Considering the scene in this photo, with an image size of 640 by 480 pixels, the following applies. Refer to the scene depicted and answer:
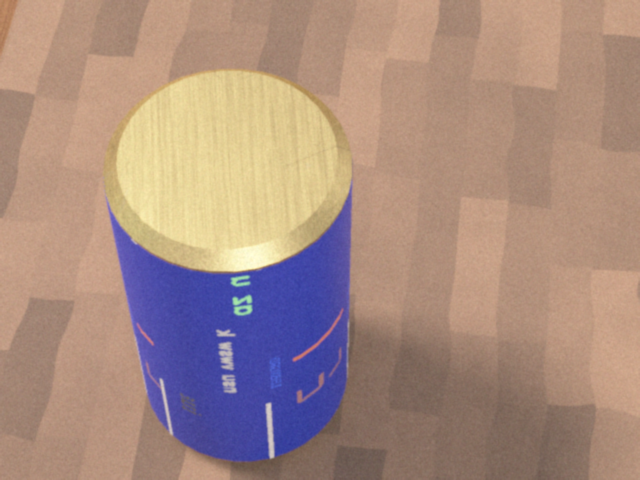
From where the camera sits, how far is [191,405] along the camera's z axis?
0.46 metres

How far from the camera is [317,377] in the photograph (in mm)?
462

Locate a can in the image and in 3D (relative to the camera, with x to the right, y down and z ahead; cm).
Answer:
(235, 258), at (-2.1, 0.5, 39.3)

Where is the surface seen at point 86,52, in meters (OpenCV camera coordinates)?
(-0.088, -0.071, 0.586)

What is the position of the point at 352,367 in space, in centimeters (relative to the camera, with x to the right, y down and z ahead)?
(1.1, 4.2, 51.2)

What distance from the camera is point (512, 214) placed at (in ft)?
1.79

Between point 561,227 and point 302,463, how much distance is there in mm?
127

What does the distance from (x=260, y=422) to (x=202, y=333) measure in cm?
5.5

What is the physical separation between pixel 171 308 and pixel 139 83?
18.0 centimetres

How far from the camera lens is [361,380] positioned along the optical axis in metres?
0.51

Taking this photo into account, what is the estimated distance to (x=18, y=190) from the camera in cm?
55.1

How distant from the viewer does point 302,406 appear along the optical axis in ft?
1.54

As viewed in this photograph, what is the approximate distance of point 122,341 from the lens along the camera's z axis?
1.699 feet

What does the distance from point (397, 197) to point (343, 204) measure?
14.6 centimetres

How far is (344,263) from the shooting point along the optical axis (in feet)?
1.42

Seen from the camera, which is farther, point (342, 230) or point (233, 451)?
point (233, 451)

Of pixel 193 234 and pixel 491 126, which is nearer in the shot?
pixel 193 234

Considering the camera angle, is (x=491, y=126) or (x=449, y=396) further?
(x=491, y=126)
